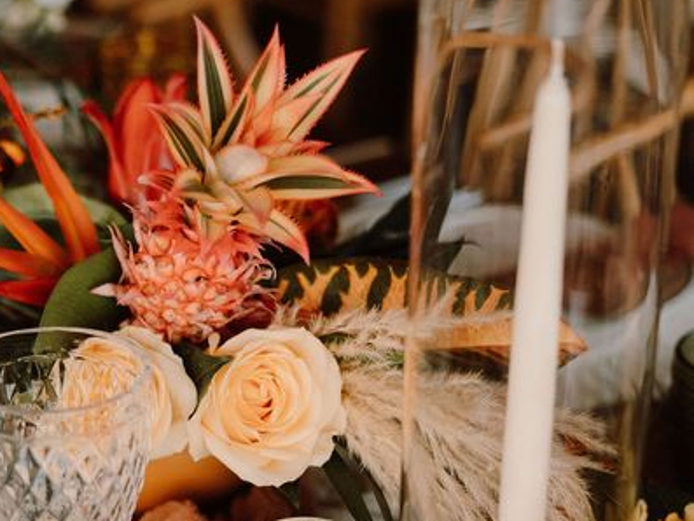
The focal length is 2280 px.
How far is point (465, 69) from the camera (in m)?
0.921
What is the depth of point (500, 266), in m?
0.936
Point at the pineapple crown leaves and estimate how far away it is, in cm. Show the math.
Pixel: (256, 142)
Edges: (198, 20), (303, 257)
Span in pixels = √((303 - 198)² + (257 - 20)²) = 259 px
True span ≈ 12.0 cm
Depth = focal length · true span / span in pixels = 2280 · 12.0 / 259 = 105.6 cm
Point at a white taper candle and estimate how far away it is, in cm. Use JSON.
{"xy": [535, 334], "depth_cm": 88.7}
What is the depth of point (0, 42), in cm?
156.7
